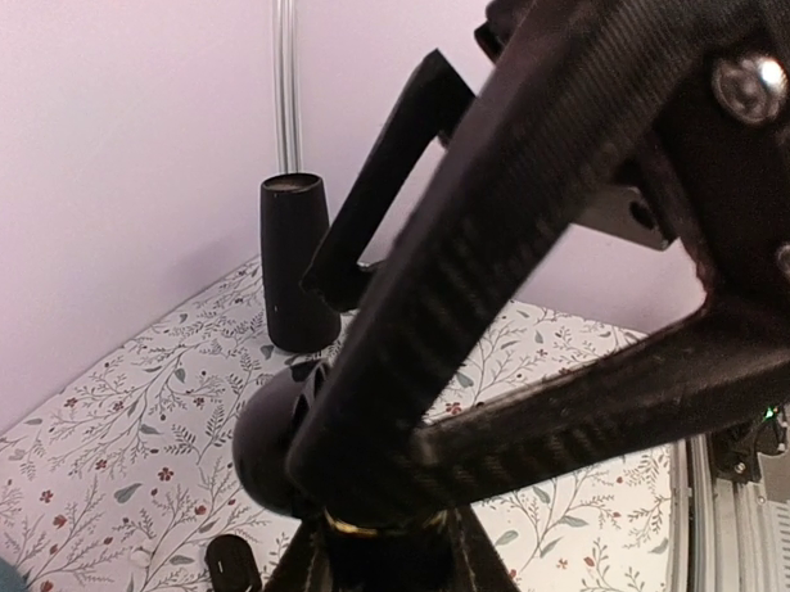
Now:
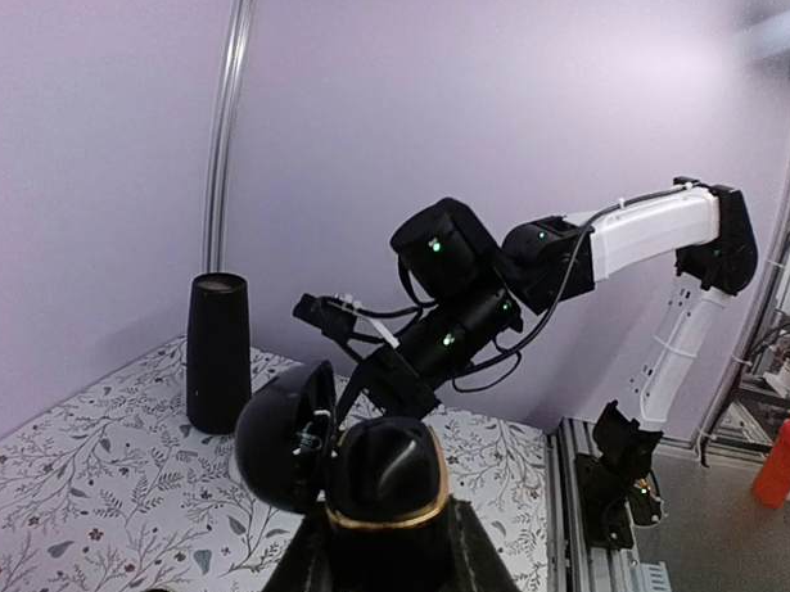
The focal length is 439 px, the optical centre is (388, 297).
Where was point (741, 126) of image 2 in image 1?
out of view
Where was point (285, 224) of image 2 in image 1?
[365, 121]
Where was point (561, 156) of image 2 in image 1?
hidden
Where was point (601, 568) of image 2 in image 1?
[727, 504]
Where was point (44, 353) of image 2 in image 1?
[110, 286]
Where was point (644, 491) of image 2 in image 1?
[770, 413]
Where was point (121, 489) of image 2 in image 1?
[195, 422]
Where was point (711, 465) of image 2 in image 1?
out of view
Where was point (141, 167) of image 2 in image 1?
[197, 79]
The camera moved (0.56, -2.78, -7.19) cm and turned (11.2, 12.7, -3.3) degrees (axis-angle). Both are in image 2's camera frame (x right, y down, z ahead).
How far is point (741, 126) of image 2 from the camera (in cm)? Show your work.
Same point in image 1: out of view, so can't triangulate
Estimated depth ≈ 51.6 cm
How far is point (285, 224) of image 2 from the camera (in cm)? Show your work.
Same point in image 1: (365, 121)
Lens distortion: too large to triangulate
Estimated depth ≈ 78.5 cm
